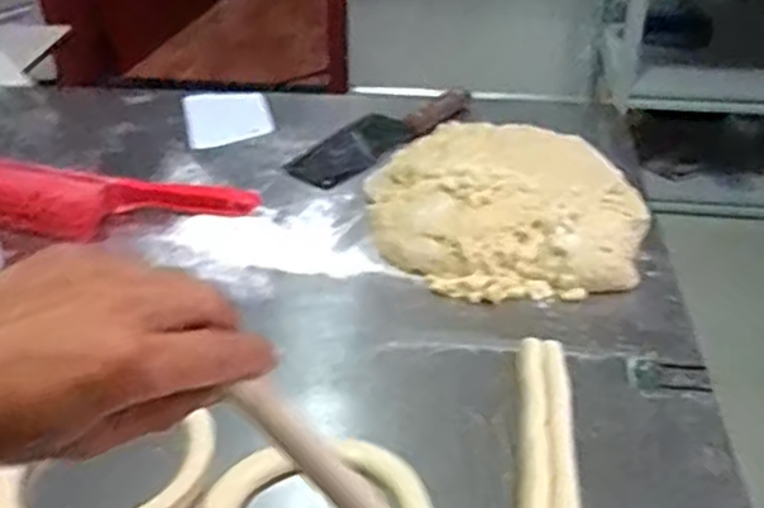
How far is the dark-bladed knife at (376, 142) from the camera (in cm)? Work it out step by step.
Edges: (299, 180), (458, 89)
Actual span across the view ≈ 22.7 cm
Apparent span = √((458 − 299)² + (180 − 89)²) = 183 px
Focal length ≈ 830 px
Depth = focal length × actual span / apparent span = 830 × 22.7 / 183 = 103.0 cm
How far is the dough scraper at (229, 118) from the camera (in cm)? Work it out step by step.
Edges: (185, 123), (270, 111)
Actual span across the view ≈ 11.4 cm
Apparent span = √((270 − 185)² + (123 − 111)²) = 86 px
Depth = focal length × actual span / apparent span = 830 × 11.4 / 86 = 110.0 cm
